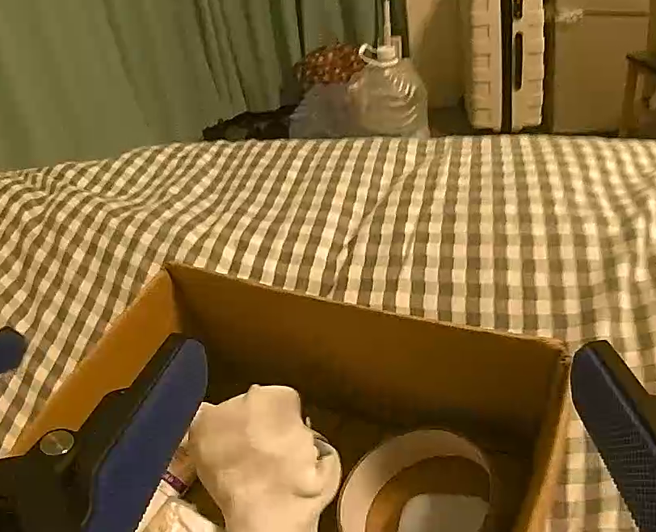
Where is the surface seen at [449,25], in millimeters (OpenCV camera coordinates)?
(505, -1023, 1904)

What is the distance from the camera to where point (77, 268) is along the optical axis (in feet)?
1.224

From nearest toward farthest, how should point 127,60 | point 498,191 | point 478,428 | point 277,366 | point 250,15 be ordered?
point 478,428 < point 277,366 < point 498,191 < point 127,60 < point 250,15

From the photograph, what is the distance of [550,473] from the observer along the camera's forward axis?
0.146 m

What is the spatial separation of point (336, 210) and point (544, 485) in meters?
0.306

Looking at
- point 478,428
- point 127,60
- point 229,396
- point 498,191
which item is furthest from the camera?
point 127,60

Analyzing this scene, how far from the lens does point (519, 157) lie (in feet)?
1.322

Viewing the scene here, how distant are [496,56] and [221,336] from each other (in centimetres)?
162.8

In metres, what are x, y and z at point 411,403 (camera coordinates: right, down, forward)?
(0.041, 0.072, 0.249)

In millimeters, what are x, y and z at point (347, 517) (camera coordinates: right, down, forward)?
(7, 128, 231)

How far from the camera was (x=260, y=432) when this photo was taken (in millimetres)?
243

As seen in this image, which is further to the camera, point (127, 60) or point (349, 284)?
point (127, 60)

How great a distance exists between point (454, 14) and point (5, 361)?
2119mm

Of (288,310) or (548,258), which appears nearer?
(288,310)

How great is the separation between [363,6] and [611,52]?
1.100 metres

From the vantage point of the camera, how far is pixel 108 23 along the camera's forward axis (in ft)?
4.372

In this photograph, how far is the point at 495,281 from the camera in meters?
0.315

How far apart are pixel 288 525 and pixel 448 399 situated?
100 mm

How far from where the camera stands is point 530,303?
299mm

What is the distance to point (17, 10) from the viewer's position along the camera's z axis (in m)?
0.942

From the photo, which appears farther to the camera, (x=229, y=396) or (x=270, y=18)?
(x=270, y=18)

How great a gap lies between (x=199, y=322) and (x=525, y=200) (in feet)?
0.802

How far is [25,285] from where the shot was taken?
14.02 inches
